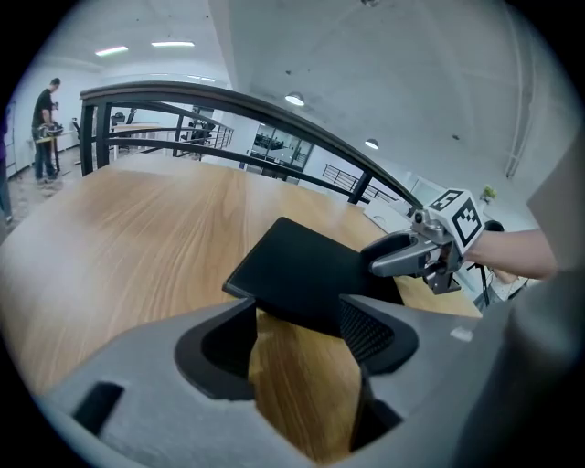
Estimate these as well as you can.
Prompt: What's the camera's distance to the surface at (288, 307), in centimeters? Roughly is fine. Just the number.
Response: 10

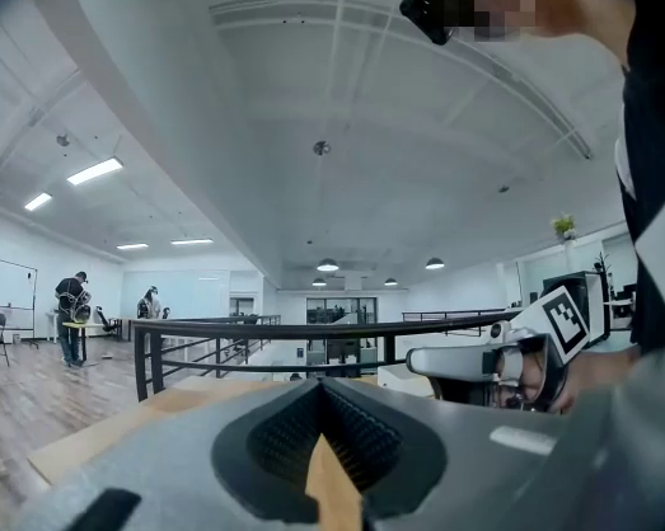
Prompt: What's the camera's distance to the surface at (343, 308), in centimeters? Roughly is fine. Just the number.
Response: 761

